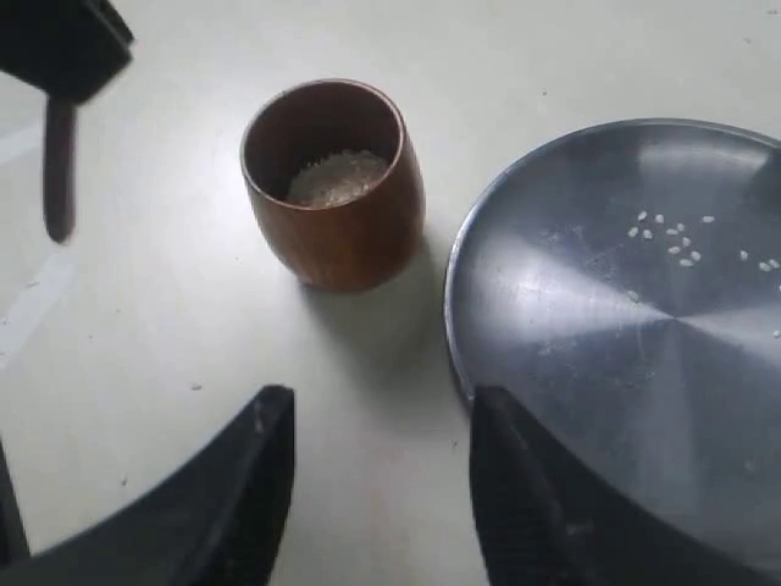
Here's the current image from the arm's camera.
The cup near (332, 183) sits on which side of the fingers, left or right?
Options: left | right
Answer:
left
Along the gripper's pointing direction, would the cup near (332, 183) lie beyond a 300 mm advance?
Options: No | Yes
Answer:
No
